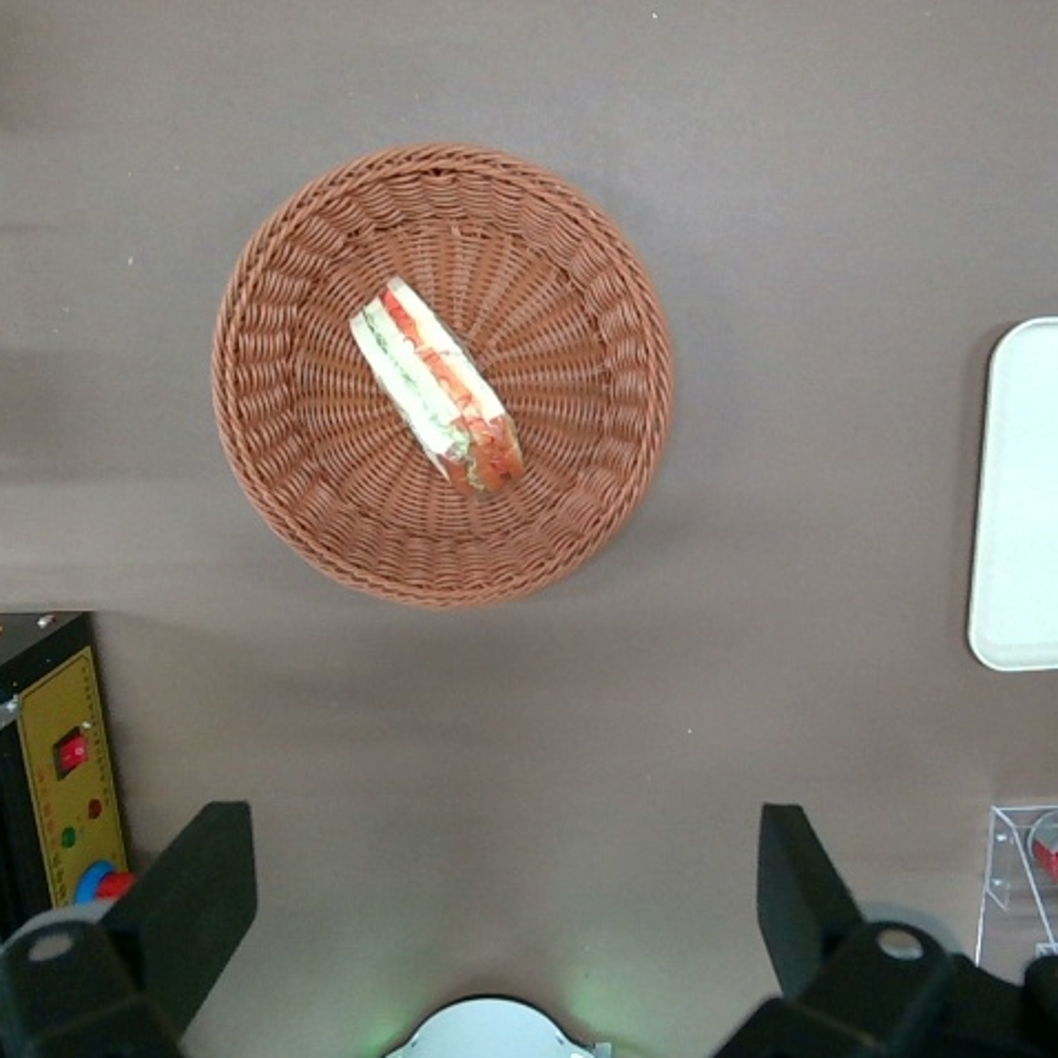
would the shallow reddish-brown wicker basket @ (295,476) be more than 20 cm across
yes
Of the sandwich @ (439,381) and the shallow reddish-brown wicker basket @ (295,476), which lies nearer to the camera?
sandwich
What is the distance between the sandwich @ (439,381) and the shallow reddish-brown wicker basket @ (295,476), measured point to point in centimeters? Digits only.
14.8
